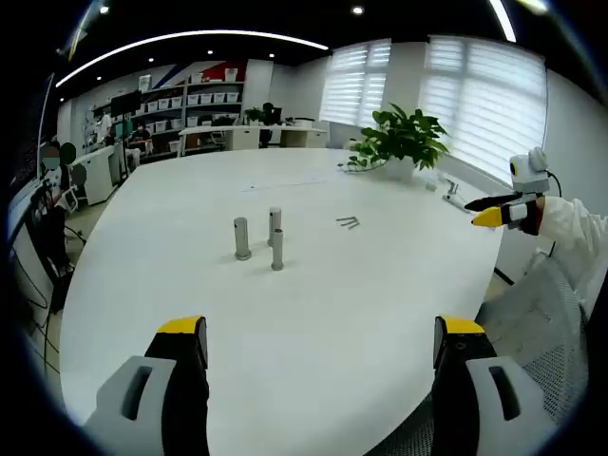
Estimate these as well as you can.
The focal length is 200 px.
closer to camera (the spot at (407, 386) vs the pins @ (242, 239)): the spot at (407, 386)
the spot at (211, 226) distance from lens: 35.6 cm
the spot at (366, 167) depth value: 90.8 cm
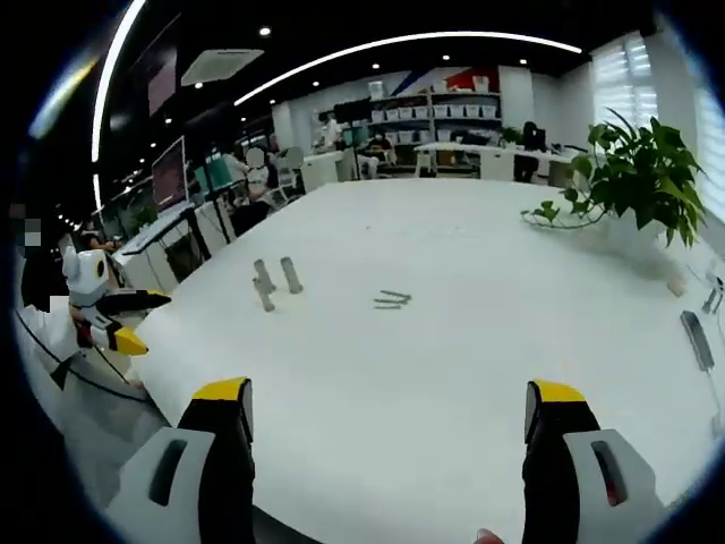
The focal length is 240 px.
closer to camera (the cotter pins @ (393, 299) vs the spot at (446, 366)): the spot at (446, 366)
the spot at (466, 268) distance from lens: 44.1 cm
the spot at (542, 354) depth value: 25.0 cm
